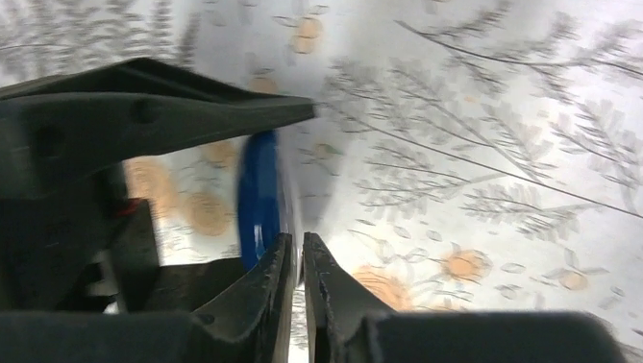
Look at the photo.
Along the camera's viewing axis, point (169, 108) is 130 mm out.
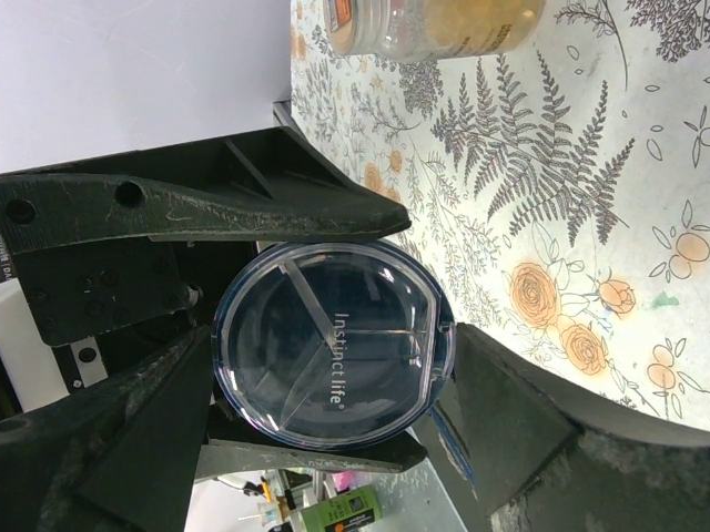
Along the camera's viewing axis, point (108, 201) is 130 mm out.
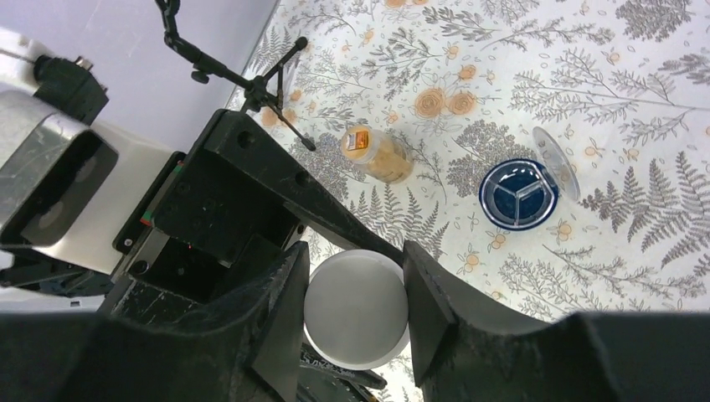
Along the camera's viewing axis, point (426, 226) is 425 mm out.
